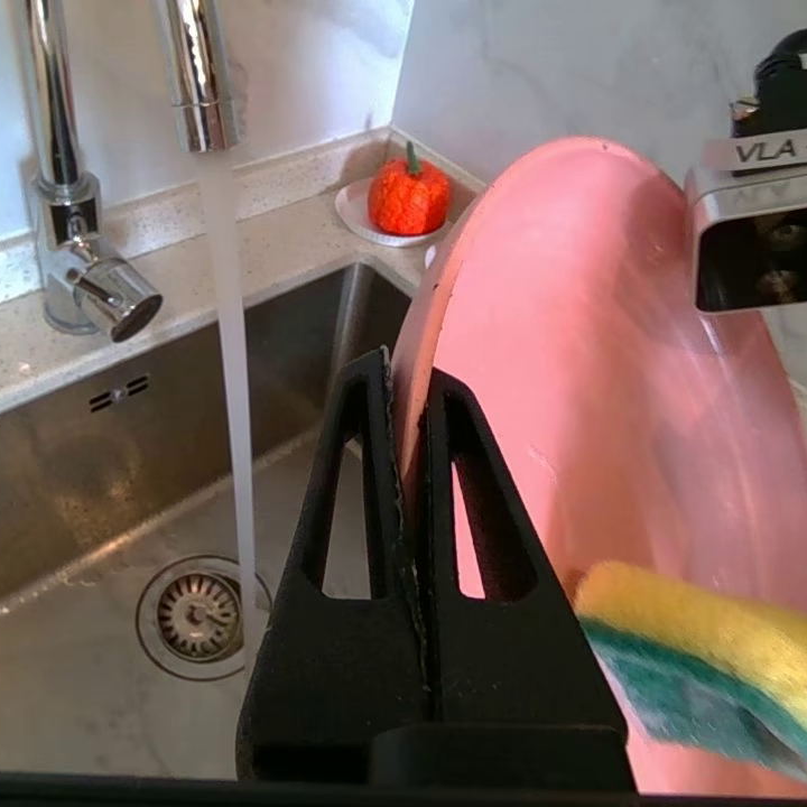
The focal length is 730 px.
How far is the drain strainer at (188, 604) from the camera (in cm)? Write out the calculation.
Physical span ~ 11.4 cm
Edges: (187, 559), (191, 680)
Apparent span = sqrt((191 - 187)**2 + (680 - 559)**2) = 121 px
Depth = focal length * physical span / apparent span = 730 * 11.4 / 121 = 68.8 cm
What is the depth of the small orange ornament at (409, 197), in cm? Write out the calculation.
Physical span ~ 7.6 cm
Edges: (380, 229), (438, 168)
Apparent span = sqrt((438 - 380)**2 + (229 - 168)**2) = 84 px
Depth = focal length * physical span / apparent span = 730 * 7.6 / 84 = 66.0 cm
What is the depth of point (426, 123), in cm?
71.8
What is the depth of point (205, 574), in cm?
70.0
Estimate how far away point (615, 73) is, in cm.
55.3
